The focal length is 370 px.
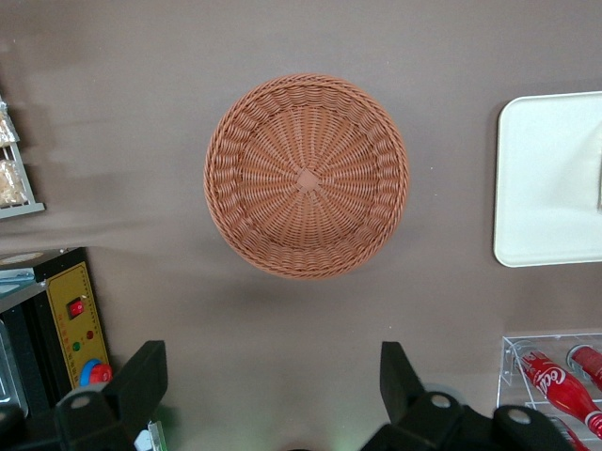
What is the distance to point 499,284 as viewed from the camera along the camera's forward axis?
1.996 ft

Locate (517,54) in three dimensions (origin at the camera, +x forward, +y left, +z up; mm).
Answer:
(536, -317, 261)

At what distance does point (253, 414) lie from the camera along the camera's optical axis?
666 millimetres

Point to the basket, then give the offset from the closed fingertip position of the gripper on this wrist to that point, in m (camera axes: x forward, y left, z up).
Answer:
(307, 176), offset (0.403, -0.018, 0.137)

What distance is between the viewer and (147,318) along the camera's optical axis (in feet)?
2.065

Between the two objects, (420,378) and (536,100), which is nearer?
(536,100)

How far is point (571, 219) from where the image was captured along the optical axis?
58.2 cm

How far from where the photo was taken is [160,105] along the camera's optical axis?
0.557 m

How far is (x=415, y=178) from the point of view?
1.885ft

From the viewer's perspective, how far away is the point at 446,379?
2.120 ft

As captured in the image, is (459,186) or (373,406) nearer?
(459,186)

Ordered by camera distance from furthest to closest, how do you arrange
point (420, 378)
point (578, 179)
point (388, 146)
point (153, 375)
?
point (420, 378)
point (578, 179)
point (388, 146)
point (153, 375)

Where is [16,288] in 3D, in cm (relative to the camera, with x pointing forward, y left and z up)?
(46.8, 37.0, -7.6)

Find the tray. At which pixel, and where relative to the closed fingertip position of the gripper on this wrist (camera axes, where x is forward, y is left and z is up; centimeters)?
(546, 178), offset (40.7, -39.5, 13.3)

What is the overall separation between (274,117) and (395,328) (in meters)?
0.402

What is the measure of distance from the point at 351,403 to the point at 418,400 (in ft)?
2.012

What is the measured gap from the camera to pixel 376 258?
602mm

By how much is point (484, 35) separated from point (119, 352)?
0.785 m

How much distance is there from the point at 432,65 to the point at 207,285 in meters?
0.496
